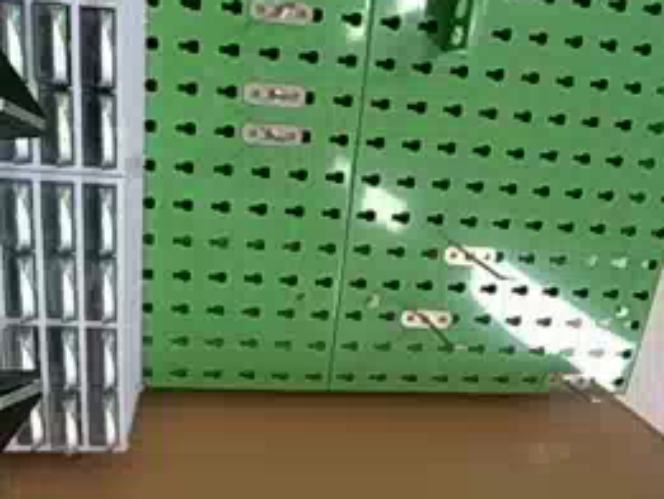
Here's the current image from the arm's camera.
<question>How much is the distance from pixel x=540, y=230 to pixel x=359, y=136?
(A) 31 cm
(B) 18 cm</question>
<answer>A</answer>
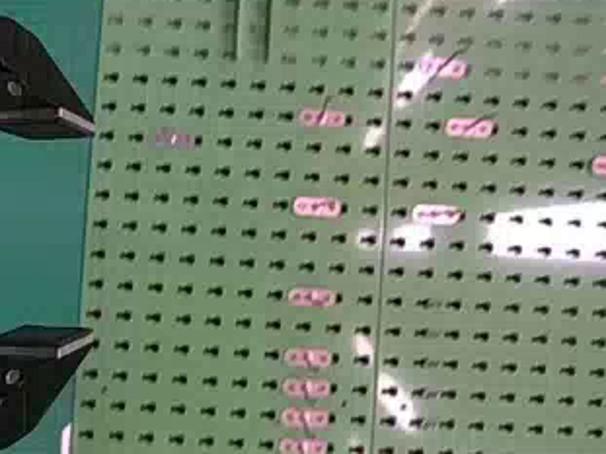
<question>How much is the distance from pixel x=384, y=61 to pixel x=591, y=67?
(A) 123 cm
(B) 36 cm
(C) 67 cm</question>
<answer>B</answer>
